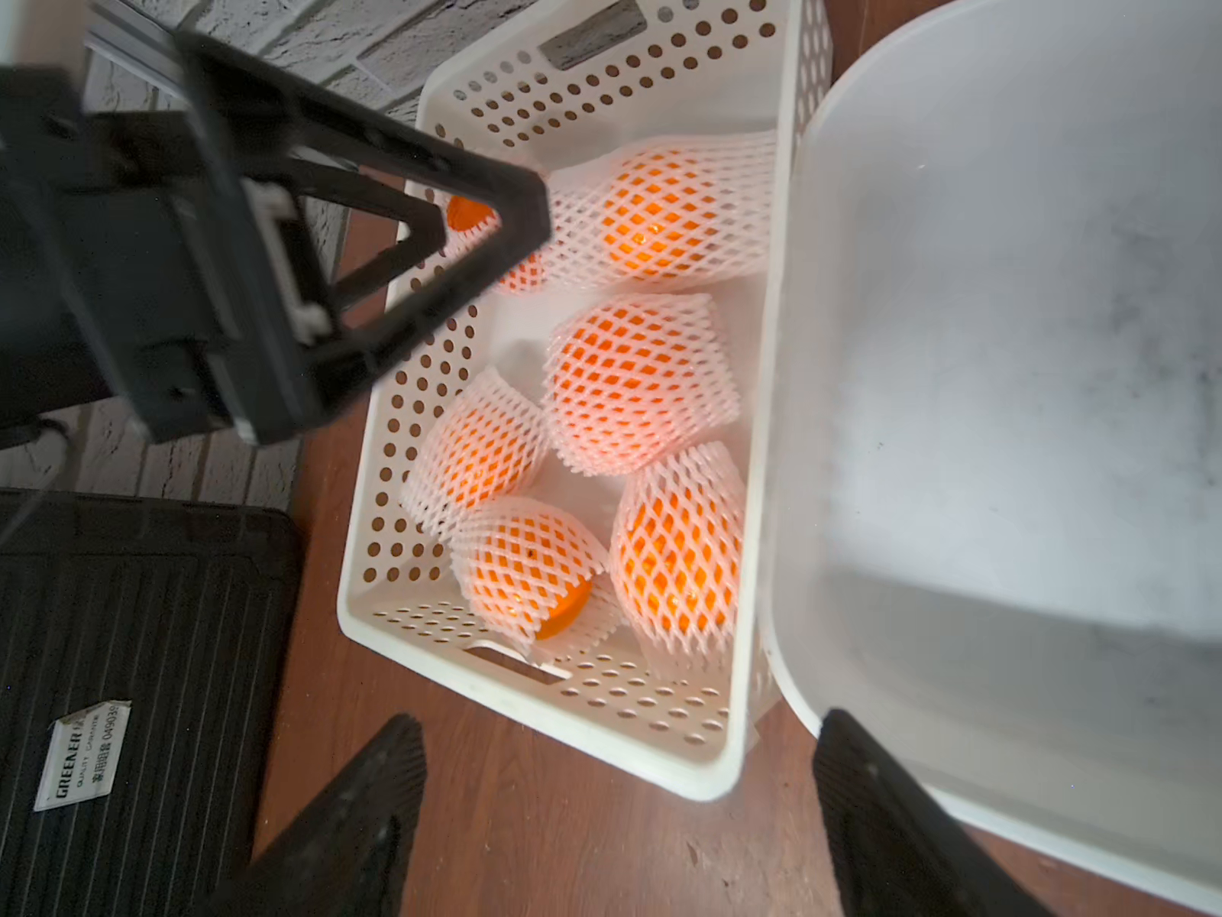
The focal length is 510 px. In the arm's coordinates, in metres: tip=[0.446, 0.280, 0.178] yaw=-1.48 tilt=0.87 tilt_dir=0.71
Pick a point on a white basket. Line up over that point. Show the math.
White basket: pixel (684, 81)
Going straight down, the gripper lands at: (789, 664)
Error right in the image ≈ -0.057 m
Error up in the image ≈ 0.291 m
Image right, in the arm's axes = (cos(yaw), sin(yaw)) = (cos(-1.48), sin(-1.48)) = (0.091, -0.996)
Image up, in the arm's axes = (-sin(yaw), cos(yaw)) = (0.996, 0.091)
Move = error right * image right + error up * image up = -0.057 * (0.091, -0.996) + 0.291 * (0.996, 0.091) = (0.285, 0.083) m
Target = tip + move = (0.446, 0.280) + (0.285, 0.083) = (0.731, 0.363) m
Length of the move = sqrt(0.285^2 + 0.083^2) = 0.297 m
Lined up already (within 0.02 m)? 0.297 >= 0.02, so no
